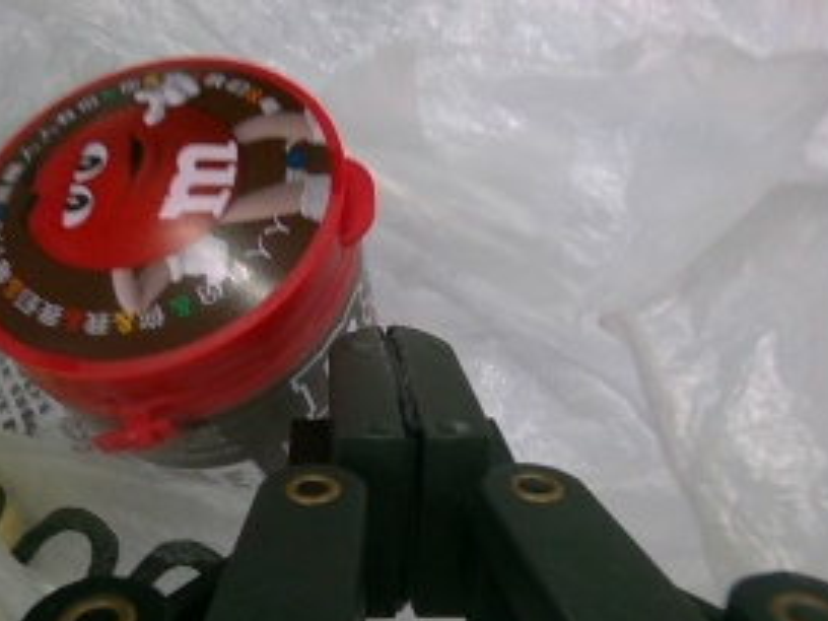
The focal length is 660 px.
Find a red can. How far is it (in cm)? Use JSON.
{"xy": [168, 214], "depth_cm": 9.8}
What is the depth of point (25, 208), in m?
0.10
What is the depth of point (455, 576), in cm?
7.9
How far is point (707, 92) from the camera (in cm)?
19.4
